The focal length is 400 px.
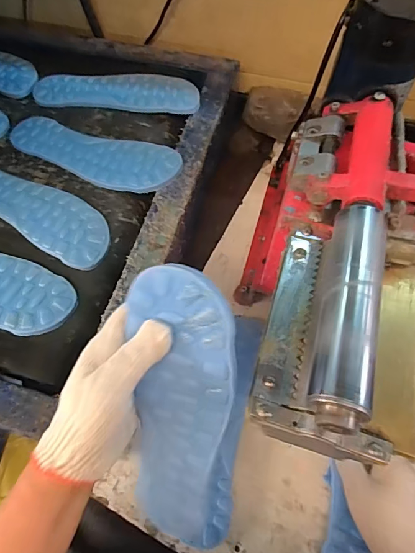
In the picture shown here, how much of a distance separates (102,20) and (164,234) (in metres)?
0.422

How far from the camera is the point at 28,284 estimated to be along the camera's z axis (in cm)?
43.9

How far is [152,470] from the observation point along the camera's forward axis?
33.1cm

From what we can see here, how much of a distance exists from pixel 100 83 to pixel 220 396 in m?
0.513

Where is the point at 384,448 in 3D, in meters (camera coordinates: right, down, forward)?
(0.121, 0.117, 0.287)

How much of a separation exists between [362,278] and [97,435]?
21.3 cm

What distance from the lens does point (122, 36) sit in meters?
0.654

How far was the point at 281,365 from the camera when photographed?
0.313 meters

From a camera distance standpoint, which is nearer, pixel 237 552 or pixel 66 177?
pixel 237 552

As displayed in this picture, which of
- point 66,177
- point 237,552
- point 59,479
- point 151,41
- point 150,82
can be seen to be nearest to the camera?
point 59,479

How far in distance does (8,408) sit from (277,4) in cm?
61.3

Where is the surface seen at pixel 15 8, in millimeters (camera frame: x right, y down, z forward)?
(-326, -456, 647)

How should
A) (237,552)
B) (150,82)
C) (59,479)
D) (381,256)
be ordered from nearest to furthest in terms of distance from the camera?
1. (59,479)
2. (381,256)
3. (237,552)
4. (150,82)

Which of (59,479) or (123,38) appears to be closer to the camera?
(59,479)

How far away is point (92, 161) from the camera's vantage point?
521 mm

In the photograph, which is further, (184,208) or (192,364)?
(184,208)

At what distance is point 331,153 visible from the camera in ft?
1.240

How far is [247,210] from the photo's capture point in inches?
24.56

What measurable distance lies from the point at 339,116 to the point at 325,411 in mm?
285

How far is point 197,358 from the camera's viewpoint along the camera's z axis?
286mm

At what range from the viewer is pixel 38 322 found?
0.422 metres

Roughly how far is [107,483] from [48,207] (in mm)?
333

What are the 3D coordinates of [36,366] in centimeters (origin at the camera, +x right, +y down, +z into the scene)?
(-18.4, 9.6, 42.3)
